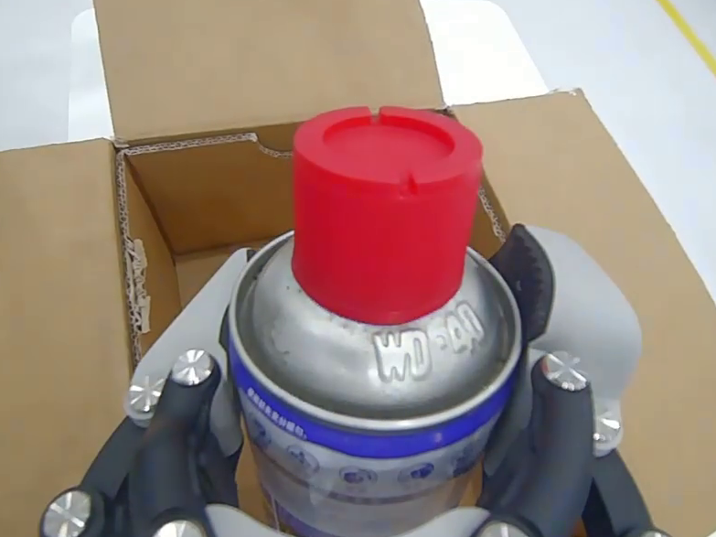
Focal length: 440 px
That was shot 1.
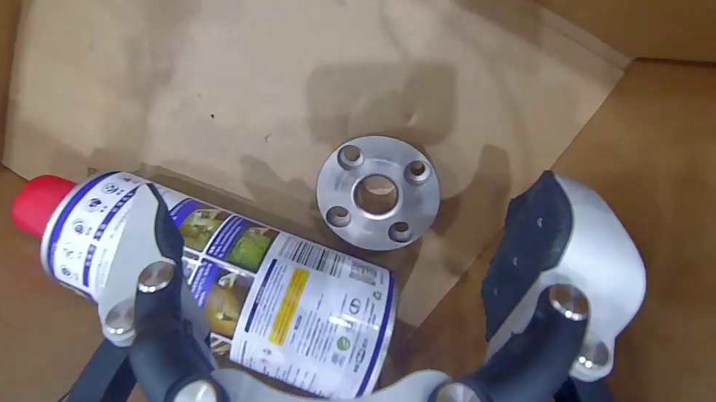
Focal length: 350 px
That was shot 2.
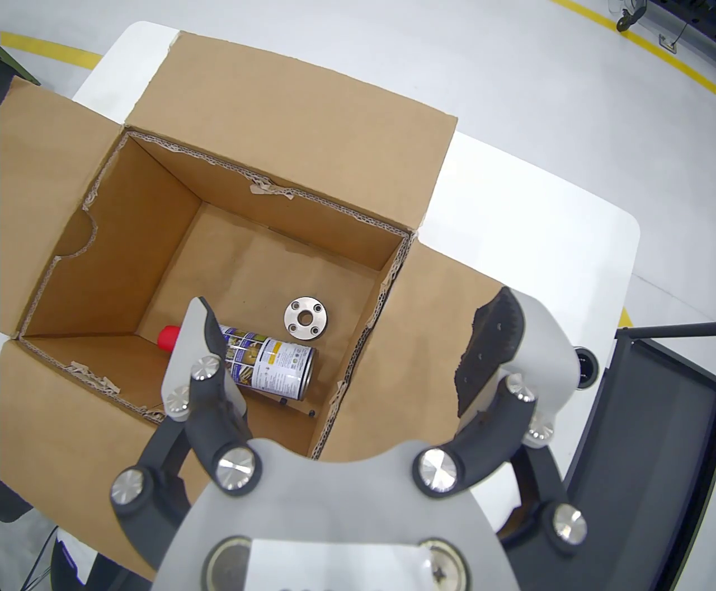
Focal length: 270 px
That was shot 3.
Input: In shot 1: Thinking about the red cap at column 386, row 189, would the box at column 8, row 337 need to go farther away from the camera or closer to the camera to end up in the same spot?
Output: Closer.
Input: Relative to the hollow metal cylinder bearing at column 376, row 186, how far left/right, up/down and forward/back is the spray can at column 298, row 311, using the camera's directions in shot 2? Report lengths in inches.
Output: Left by 1.3 inches, down by 2.0 inches and back by 0.7 inches.
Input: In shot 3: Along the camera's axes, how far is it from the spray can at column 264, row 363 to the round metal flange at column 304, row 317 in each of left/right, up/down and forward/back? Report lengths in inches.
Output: Right by 1.4 inches, up by 1.9 inches and forward by 2.4 inches.
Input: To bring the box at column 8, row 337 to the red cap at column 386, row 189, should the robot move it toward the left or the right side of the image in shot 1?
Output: Right.
